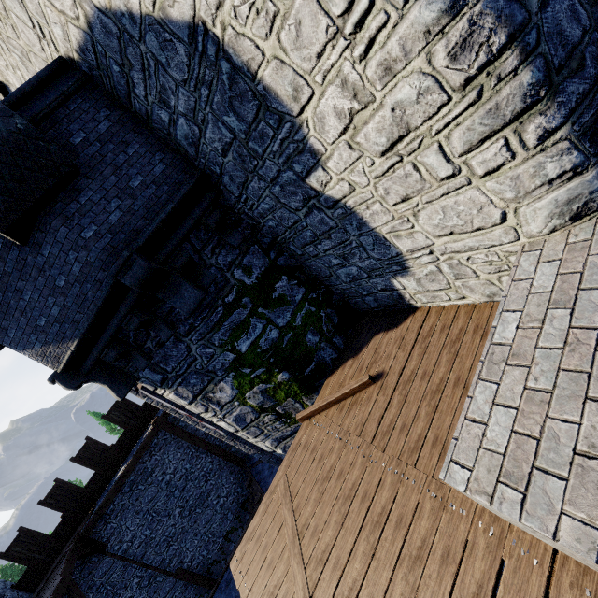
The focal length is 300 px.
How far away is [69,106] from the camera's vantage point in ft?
15.0

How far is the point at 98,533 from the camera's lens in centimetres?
1271

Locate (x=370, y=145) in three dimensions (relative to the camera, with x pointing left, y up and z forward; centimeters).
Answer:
(-76, 163, 317)

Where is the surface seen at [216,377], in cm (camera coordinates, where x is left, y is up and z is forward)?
(183, -174, 660)

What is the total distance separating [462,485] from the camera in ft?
7.61

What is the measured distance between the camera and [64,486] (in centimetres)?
1311

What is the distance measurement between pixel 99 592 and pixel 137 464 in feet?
16.6

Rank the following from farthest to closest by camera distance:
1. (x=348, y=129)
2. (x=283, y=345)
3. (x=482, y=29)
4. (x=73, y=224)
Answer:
(x=283, y=345) → (x=73, y=224) → (x=348, y=129) → (x=482, y=29)

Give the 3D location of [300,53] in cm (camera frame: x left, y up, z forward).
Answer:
(-1, 224, 273)

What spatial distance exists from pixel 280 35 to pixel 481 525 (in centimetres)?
495

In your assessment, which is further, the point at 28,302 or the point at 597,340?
the point at 28,302

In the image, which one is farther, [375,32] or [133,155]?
[133,155]

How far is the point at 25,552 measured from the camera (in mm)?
12414

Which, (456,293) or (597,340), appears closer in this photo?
(597,340)

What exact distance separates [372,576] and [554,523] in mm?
2504

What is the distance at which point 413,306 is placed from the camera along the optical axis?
5656mm

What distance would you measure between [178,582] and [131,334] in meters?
14.8

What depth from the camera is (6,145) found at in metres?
3.83

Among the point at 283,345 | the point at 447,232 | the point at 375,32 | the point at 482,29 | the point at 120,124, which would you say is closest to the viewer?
the point at 482,29

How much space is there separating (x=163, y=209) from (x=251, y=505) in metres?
13.7

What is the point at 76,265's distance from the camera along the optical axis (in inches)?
186

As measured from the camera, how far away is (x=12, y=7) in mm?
4238

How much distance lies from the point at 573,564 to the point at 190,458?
15.3 m
